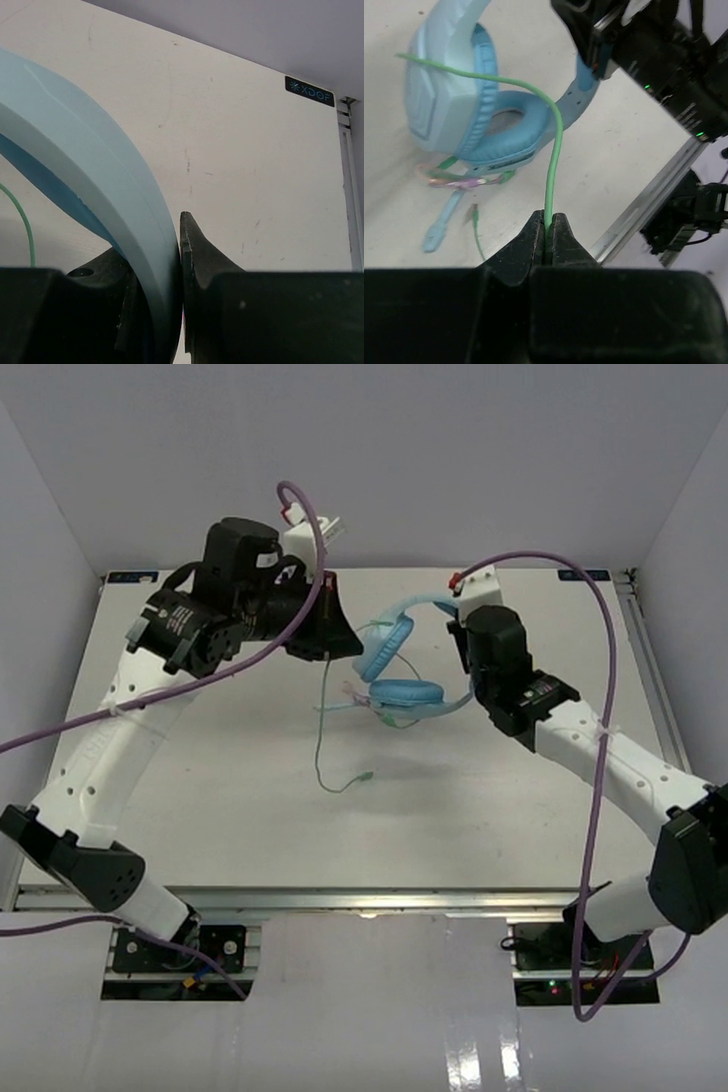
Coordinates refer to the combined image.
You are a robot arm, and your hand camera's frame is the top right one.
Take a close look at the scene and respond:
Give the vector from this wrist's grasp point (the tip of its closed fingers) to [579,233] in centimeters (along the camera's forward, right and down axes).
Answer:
(39.8, 6.0, 7.6)

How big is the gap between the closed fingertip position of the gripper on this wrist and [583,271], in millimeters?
116

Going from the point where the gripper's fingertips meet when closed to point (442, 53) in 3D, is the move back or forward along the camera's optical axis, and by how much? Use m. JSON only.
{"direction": "forward", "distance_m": 0.062}

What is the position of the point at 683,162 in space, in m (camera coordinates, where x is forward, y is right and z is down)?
(0.673, 0.319, -0.047)

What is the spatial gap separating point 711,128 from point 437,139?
0.22m

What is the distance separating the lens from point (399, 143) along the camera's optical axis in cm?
44.4

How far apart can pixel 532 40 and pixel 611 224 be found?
1.231ft

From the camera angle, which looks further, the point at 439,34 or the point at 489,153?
the point at 489,153

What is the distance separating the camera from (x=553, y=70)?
559mm

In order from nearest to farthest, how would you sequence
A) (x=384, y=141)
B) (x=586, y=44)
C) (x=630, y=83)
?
(x=586, y=44), (x=384, y=141), (x=630, y=83)

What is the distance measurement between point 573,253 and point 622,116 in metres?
0.57

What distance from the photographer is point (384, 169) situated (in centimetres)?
43.3

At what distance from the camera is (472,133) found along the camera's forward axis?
9.90 inches

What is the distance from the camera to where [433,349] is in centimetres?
2.9

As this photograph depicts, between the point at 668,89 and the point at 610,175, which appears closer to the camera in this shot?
the point at 668,89

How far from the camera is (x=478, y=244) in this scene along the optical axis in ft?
1.55

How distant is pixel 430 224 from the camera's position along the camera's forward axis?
1.475 ft

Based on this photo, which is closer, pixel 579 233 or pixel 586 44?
pixel 586 44

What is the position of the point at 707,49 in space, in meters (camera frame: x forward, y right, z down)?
(0.200, 0.112, -0.092)

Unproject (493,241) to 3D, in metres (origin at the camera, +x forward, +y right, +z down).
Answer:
(0.484, -0.084, 0.096)

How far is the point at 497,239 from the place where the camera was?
19.17 inches

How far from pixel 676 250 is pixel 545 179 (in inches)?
13.31

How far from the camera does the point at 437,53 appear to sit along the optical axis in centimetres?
21.3

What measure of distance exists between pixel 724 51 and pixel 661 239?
490 millimetres

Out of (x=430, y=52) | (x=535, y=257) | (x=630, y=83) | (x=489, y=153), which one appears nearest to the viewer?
(x=535, y=257)

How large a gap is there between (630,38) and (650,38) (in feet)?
0.05

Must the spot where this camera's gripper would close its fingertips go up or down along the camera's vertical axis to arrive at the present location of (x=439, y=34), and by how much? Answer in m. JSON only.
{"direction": "up", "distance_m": 0.122}
